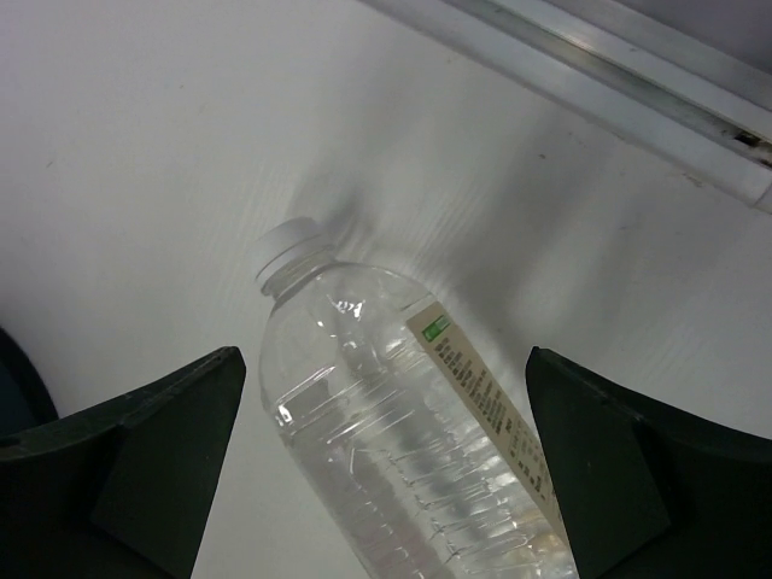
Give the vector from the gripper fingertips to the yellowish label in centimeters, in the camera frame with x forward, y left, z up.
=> (4.6, -2.5, -0.1)
